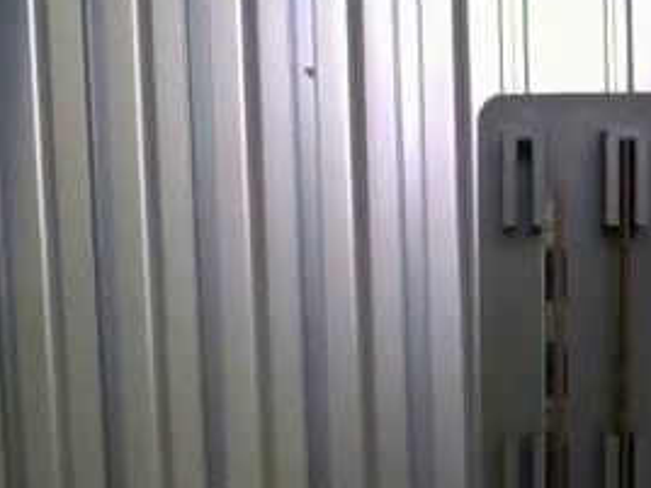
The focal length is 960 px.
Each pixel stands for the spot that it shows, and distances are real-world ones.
Input: From pixel (x=423, y=134), how far is pixel (x=523, y=464)? No need to be exact. Tell me briefly.
Output: About 13 centimetres apart.
Input: camera to pixel (x=423, y=134) distance pls
No need to be exact. Tell me briefly.
Output: I'd estimate 36 centimetres.
Input: Find out if pixel (x=637, y=103) is farther than 80 centimetres from the camera
Output: nope
